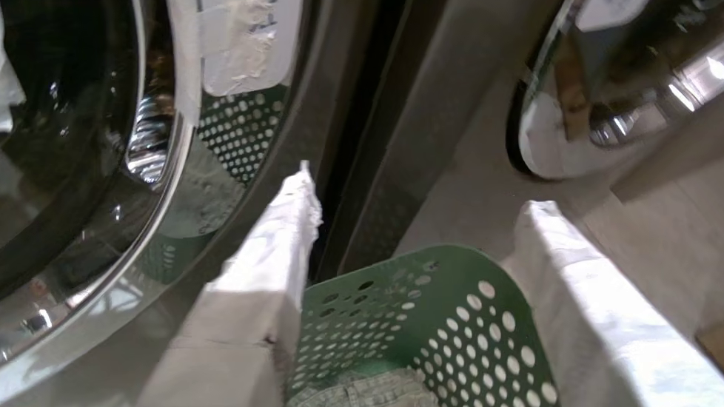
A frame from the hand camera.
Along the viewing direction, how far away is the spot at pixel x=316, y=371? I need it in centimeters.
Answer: That's 54.2 centimeters.
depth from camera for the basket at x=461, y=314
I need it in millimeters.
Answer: Roughly 482 millimeters from the viewpoint.
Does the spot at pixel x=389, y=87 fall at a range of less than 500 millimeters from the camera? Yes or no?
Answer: yes
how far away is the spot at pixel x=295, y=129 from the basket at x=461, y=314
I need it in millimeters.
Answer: My estimate is 293 millimeters.
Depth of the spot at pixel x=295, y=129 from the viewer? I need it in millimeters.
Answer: Roughly 277 millimeters from the viewpoint.
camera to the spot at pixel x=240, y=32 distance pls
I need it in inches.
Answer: 7.7 inches.
